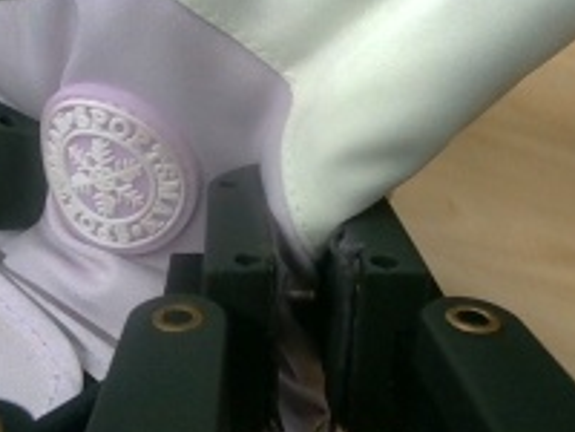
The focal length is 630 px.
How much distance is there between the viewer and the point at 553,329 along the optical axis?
9.27 inches

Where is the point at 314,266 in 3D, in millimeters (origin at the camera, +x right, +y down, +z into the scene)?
(4, 7, 93)

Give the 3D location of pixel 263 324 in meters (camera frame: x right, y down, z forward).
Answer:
(-0.003, 0.013, 0.077)

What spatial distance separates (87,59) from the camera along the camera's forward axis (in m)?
0.09

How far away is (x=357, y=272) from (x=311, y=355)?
20 millimetres

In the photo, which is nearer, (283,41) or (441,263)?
(283,41)

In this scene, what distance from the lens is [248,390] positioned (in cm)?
7.9

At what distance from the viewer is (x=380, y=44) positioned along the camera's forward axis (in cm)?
8.3

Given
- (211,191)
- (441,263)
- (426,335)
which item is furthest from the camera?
(441,263)

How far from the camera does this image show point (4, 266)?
0.366 ft

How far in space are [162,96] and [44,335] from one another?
0.142 feet

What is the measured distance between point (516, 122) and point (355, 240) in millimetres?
233

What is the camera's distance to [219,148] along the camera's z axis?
96 millimetres

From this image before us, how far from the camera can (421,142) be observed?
86 mm

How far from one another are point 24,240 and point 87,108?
0.106 feet

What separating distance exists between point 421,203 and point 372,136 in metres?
0.20

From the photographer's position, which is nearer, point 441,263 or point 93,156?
point 93,156

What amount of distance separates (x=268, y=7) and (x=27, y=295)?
2.52 inches

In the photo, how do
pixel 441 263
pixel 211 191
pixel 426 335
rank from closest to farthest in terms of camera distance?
1. pixel 426 335
2. pixel 211 191
3. pixel 441 263

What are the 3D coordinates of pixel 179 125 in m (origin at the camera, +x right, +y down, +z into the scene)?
(-0.016, -0.014, 0.093)

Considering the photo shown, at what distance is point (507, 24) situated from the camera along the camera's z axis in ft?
0.26

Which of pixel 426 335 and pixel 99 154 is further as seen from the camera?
pixel 99 154

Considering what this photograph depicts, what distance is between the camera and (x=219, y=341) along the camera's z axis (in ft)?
0.21
